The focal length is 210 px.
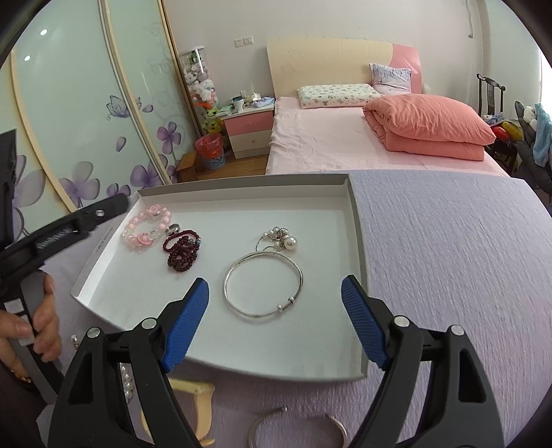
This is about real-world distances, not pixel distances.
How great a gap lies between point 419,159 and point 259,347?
3.438 feet

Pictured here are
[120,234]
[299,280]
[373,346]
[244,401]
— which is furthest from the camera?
[120,234]

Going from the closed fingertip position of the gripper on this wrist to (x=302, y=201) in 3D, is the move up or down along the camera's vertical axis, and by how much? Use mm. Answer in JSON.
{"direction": "up", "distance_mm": 63}

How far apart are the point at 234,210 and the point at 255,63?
1.971 metres

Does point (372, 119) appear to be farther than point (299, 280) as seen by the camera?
Yes

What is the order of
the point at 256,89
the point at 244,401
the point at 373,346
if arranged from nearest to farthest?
the point at 373,346 < the point at 244,401 < the point at 256,89

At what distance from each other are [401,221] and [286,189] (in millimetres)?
142

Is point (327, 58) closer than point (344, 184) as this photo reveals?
No

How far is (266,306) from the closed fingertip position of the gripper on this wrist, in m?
0.055

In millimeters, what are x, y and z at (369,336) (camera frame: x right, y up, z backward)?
(38, -46, -72)

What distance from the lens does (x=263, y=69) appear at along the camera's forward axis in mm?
1604

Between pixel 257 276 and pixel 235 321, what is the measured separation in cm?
4.8

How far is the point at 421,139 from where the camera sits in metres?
0.763

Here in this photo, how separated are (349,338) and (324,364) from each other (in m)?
0.028

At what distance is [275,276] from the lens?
191mm

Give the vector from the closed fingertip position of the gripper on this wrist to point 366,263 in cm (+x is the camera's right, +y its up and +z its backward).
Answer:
(6.6, 0.7, -1.7)

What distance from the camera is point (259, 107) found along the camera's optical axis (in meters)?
1.639

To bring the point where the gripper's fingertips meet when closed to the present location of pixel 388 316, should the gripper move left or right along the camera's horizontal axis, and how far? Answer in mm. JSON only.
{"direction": "right", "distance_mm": 45}

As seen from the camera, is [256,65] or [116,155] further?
[256,65]

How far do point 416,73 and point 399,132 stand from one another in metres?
1.429

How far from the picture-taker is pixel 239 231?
238 millimetres

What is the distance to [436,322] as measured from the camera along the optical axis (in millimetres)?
127

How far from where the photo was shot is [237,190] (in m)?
0.271

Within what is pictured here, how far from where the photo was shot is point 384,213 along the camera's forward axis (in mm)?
223

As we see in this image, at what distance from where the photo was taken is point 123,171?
1097 millimetres

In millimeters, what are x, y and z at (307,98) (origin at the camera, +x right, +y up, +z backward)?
(242, 953, -1399)

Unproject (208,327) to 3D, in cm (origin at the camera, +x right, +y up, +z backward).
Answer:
(-5.9, -9.1, -16.4)
